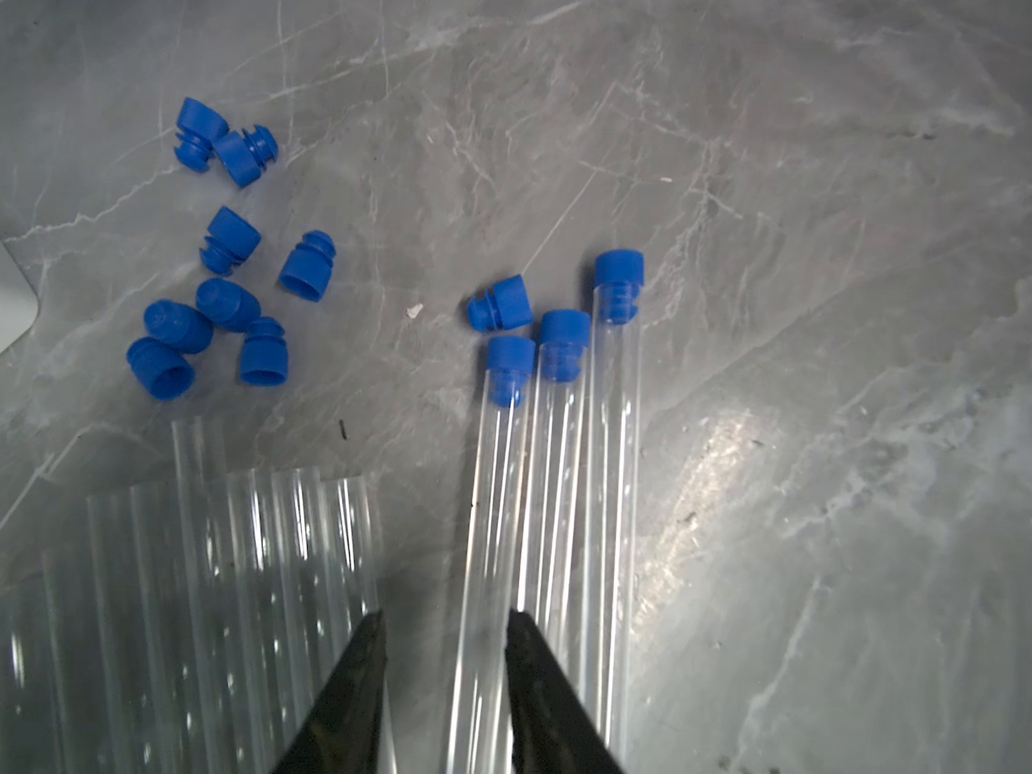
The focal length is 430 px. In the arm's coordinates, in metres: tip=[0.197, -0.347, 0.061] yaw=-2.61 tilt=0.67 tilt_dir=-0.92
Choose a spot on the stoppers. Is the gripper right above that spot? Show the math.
Stoppers: pixel (229, 304)
Going straight down, the gripper lands at: (469, 582)
Gap right in the picture ~ -0.080 m
Gap up in the picture ~ 0.087 m
Picture right, in the arm's axes = (cos(yaw), sin(yaw)) = (cos(-2.61), sin(-2.61)) = (-0.862, -0.507)
Picture up, in the arm's axes = (-sin(yaw), cos(yaw)) = (0.507, -0.862)
Move = gap right * picture right + gap up * picture up = -0.080 * (-0.862, -0.507) + 0.087 * (0.507, -0.862) = (0.113, -0.034) m
Target = tip + move = (0.197, -0.347) + (0.113, -0.034) = (0.310, -0.381) m
Length of the move = sqrt(0.113**2 + (-0.034)**2) = 0.118 m
Lined up (within 0.02 m)? 0.118 >= 0.02, so no
